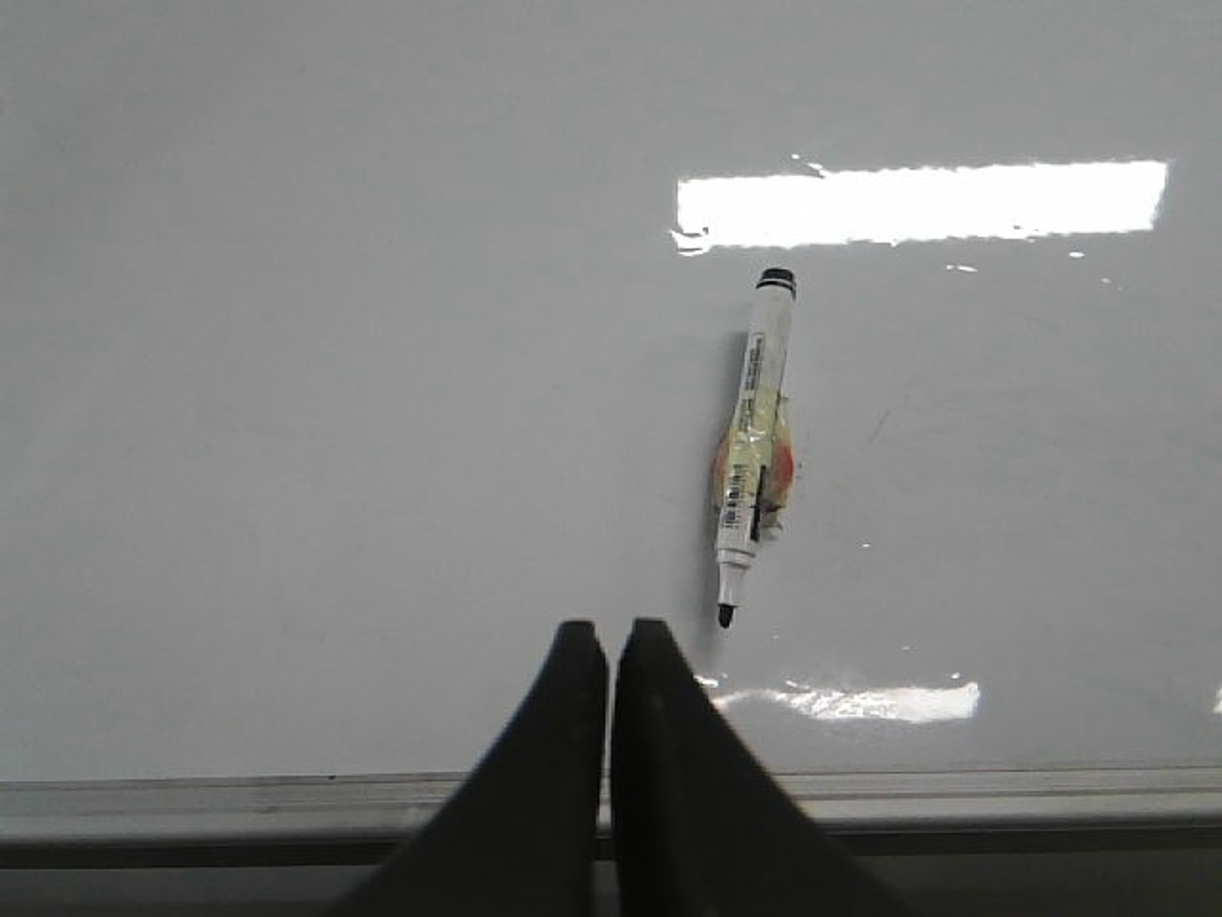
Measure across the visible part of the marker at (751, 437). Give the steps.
Real size ~ 13.9 cm
Opposite edges: (725, 625), (775, 268)
Size in the image = sqrt((775 - 725)**2 + (625 - 268)**2) = 360 px
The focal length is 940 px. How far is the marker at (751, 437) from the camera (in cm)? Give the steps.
Depth = focal length * real size / size in the image = 940 * 13.9 / 360 = 36.3 cm
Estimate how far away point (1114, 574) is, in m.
0.350
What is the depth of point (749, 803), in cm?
7.6
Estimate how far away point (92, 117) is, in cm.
41.6
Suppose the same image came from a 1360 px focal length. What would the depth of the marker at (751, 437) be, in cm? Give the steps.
Depth = focal length * real size / size in the image = 1360 * 13.9 / 360 = 52.5 cm
